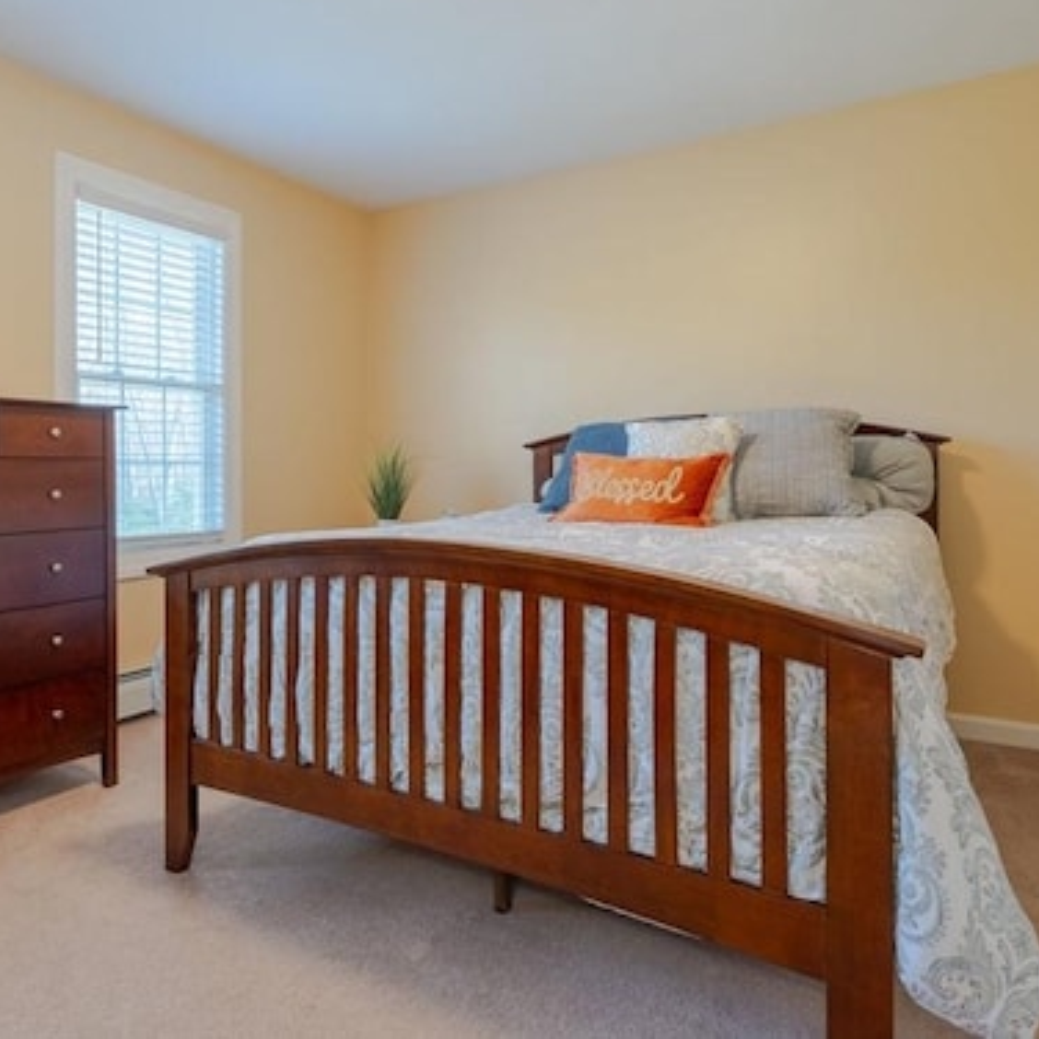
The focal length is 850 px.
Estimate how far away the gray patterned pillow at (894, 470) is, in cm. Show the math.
Opposite edges: (851, 475), (936, 475)
Physical size: about 28.1 cm
Size in pixels = 936 - 851 = 85 px
Distance = focal length * physical size / size in pixels = 850 * 28.1 / 85 = 281.0 cm
